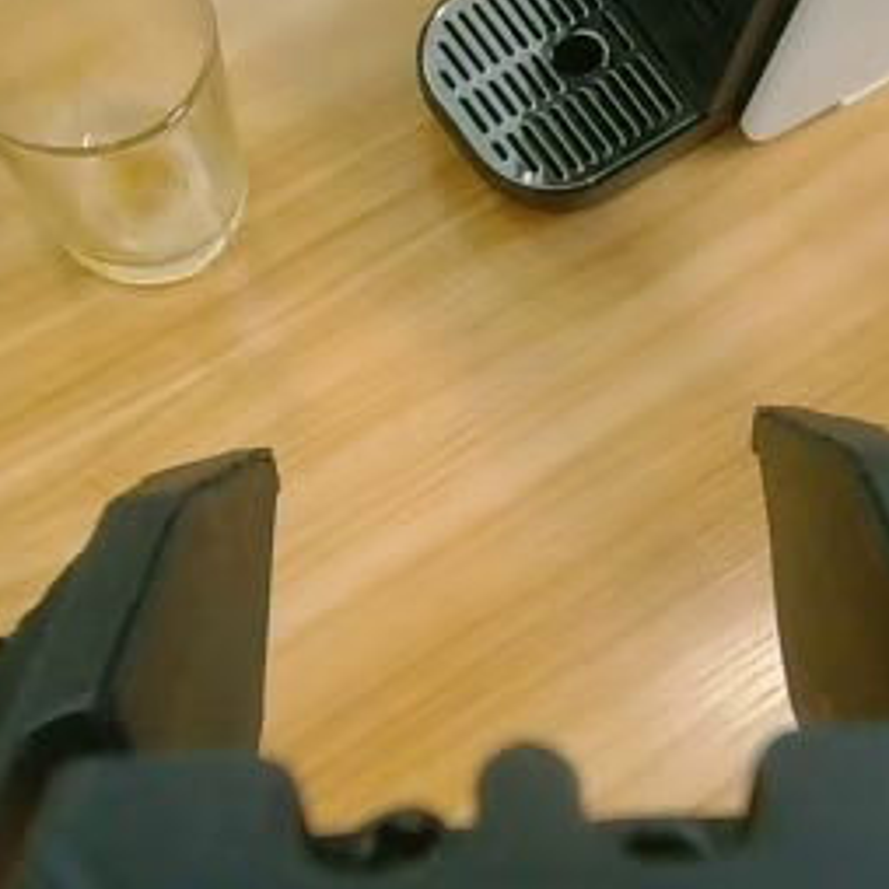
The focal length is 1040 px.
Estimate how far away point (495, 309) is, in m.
0.356
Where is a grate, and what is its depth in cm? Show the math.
Position in the image: (537, 68)
Edge pixels: (460, 134), (629, 21)
Apparent span = sqrt((629 - 460)**2 + (134 - 21)**2) = 203 px
Actual span ~ 7.1 cm
Depth = focal length * actual span / apparent span = 1040 * 7.1 / 203 = 36.4 cm
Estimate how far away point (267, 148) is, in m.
0.361
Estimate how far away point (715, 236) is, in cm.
36.9
